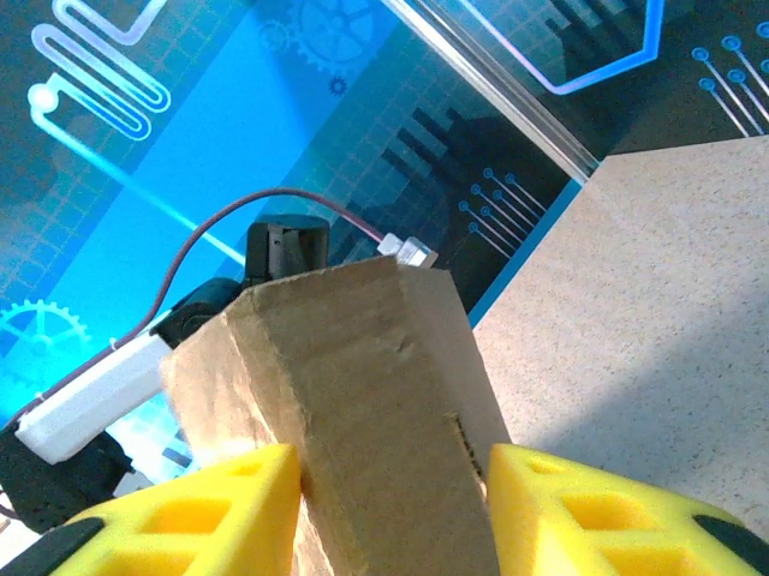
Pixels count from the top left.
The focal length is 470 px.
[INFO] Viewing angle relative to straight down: 76°
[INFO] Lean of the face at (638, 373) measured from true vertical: 90°
